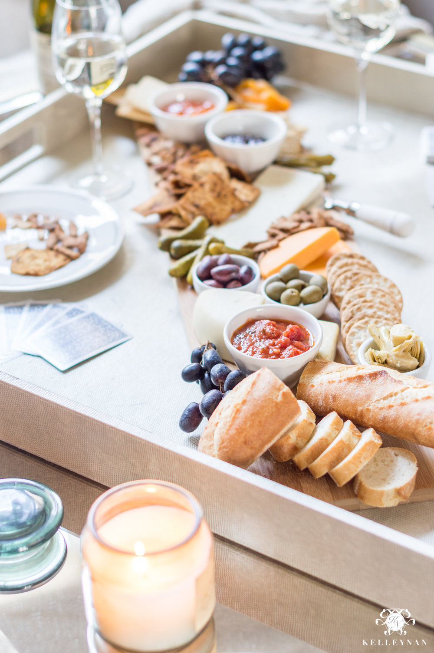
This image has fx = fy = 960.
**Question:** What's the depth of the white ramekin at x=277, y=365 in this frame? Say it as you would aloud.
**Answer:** seventy-four centimetres

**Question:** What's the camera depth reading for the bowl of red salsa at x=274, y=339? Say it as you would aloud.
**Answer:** seventy-six centimetres

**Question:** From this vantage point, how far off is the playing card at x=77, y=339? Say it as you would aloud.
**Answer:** eighty-three centimetres

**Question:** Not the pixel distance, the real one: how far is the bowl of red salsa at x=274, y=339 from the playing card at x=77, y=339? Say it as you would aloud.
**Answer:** eighteen centimetres

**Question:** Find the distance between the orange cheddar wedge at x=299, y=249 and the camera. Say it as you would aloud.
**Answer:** eighty-nine centimetres

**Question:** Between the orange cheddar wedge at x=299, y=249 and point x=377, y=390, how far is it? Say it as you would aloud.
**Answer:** twenty-three centimetres

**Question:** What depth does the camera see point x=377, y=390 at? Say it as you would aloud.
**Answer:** seventy centimetres

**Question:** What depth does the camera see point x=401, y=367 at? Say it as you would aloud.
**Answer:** seventy-four centimetres

